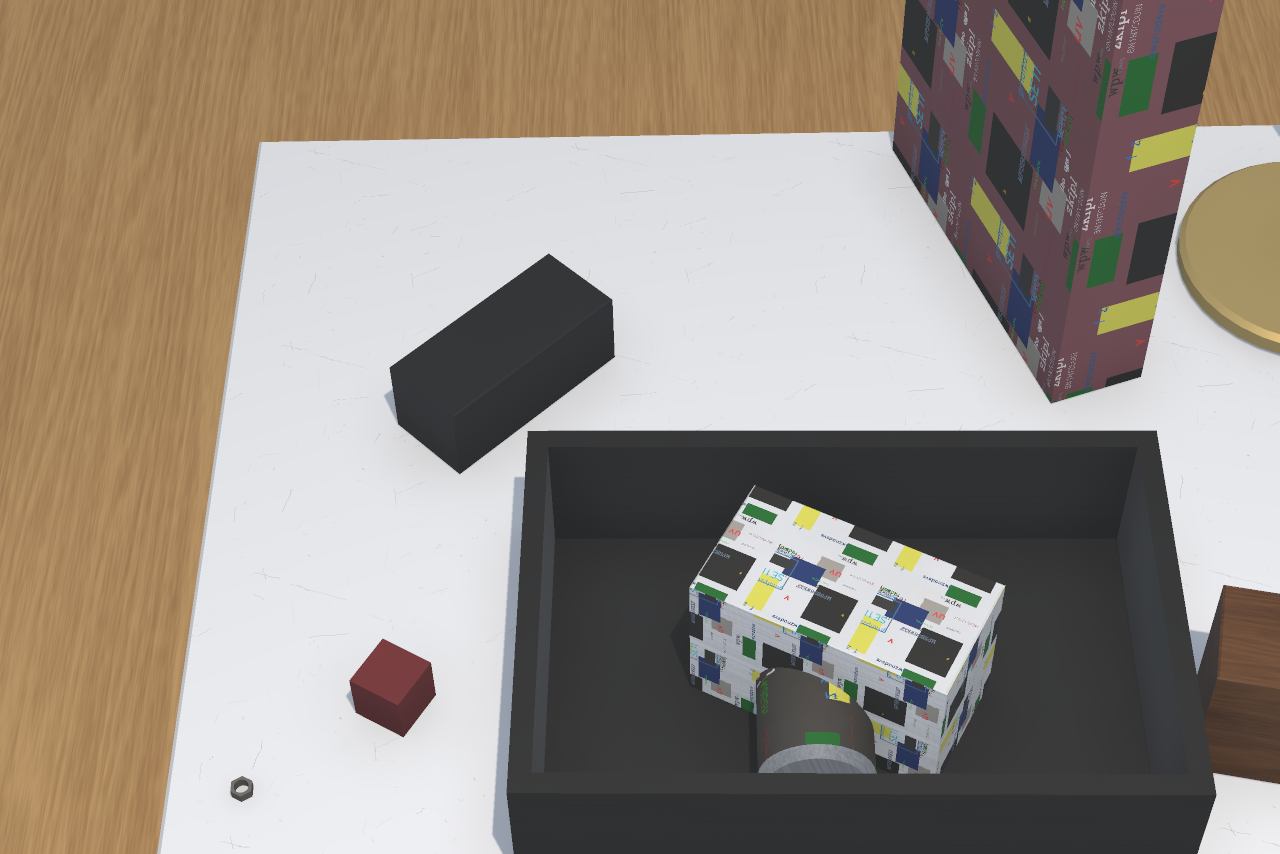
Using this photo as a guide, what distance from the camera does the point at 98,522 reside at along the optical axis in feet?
7.394

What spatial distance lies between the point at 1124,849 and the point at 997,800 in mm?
72

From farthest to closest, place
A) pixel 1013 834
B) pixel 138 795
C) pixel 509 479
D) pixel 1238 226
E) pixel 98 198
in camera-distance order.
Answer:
pixel 98 198 > pixel 138 795 > pixel 1238 226 > pixel 509 479 > pixel 1013 834

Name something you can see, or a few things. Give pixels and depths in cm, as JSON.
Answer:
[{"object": "block", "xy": [392, 687], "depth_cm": 108.9}, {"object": "box", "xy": [503, 362], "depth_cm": 119.1}]

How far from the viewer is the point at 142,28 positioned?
271.6 cm

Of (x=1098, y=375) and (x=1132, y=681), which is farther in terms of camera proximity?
(x=1098, y=375)

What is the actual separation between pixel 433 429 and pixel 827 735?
0.281 meters

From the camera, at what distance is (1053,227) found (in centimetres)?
116.0

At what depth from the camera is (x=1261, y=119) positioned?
8.476 ft

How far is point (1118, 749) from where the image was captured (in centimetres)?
108.9

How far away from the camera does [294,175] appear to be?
1348 millimetres

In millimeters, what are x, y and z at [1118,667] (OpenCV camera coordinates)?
(228, 115, 1118)

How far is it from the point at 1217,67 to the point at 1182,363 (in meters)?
1.488

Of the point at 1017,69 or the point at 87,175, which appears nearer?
the point at 1017,69

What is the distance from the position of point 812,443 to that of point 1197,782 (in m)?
0.243

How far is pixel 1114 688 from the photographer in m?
1.110

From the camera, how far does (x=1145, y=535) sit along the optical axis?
1.093m

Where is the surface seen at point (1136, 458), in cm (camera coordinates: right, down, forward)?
(23.6, 1.5, 111.5)
